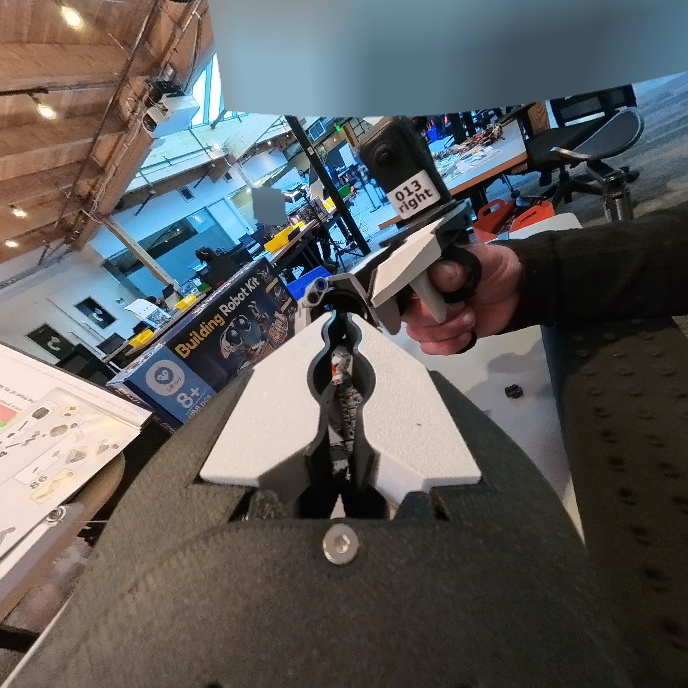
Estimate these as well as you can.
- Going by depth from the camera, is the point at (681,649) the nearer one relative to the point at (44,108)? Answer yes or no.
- Yes.
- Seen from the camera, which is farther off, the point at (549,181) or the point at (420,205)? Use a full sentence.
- Comparing the point at (420,205) and the point at (549,181), the more distant object is the point at (549,181).
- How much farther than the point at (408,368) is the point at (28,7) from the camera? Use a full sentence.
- The point at (28,7) is farther from the camera than the point at (408,368) by 2.43 meters.
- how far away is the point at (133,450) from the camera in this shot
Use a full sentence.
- From the lens, the point at (133,450) is about 1.29 meters away.
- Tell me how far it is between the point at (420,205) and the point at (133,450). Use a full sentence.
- The distance separating the point at (420,205) and the point at (133,450) is roughly 1.56 meters.
